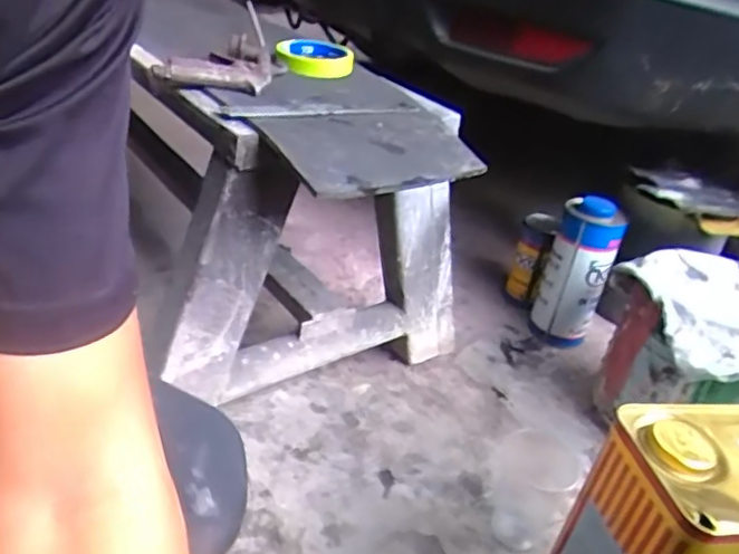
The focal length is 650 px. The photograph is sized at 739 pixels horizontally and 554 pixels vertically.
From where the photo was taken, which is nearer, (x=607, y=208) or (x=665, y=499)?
(x=665, y=499)

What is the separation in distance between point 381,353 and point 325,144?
393 mm

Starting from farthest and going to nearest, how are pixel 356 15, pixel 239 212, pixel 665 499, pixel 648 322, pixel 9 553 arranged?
pixel 356 15 > pixel 648 322 > pixel 239 212 > pixel 665 499 > pixel 9 553

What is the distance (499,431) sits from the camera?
0.776 metres

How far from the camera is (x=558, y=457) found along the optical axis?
722mm

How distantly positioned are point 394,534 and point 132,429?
1.394 ft

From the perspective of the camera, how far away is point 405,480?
70.1cm

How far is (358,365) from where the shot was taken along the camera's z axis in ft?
2.825

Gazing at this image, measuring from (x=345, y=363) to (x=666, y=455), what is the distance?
0.505 m

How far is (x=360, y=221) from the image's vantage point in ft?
3.718

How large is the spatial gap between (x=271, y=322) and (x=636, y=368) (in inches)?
18.44

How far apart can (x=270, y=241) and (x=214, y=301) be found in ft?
0.252

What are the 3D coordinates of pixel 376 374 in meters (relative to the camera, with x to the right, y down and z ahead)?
(0.009, 0.125, 0.836)

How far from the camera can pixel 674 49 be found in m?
0.761

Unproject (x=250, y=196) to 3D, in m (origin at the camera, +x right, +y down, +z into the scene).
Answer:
(-0.107, -0.073, 0.586)

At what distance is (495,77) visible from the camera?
90.1 centimetres

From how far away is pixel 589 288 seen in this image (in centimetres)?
90.8

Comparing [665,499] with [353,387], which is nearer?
[665,499]

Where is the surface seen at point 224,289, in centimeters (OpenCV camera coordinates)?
(-13.7, 1.2, 61.7)

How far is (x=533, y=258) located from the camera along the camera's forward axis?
3.192 ft

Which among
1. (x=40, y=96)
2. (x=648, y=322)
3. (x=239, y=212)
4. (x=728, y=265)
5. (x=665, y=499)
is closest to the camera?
(x=40, y=96)

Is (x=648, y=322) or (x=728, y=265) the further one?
(x=728, y=265)

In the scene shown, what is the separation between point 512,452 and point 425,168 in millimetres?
359
